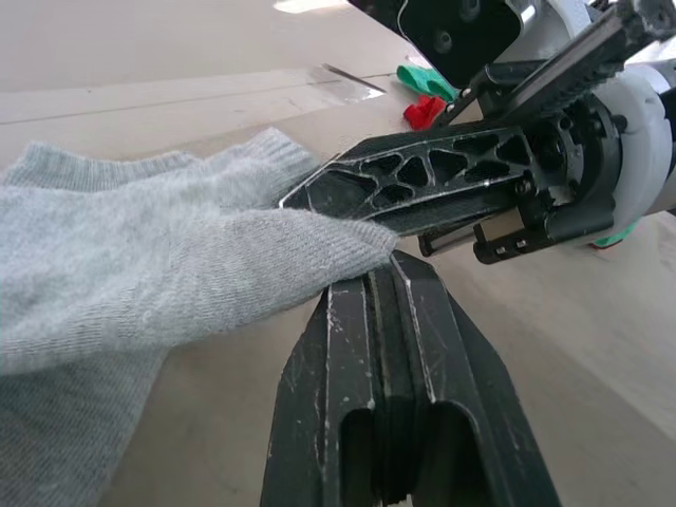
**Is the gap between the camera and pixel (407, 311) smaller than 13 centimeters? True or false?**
true

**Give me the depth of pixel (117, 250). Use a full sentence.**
The z-distance from the camera to pixel (117, 250) is 11.1 centimeters.

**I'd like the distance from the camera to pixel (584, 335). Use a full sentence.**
The depth of pixel (584, 335) is 24.0 centimeters.

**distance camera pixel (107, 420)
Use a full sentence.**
From the lens, pixel (107, 420) is about 11.4 centimeters away.

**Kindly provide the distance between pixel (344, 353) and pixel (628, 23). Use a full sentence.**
Going straight from pixel (344, 353) to pixel (628, 23) covers 9.6 centimeters.

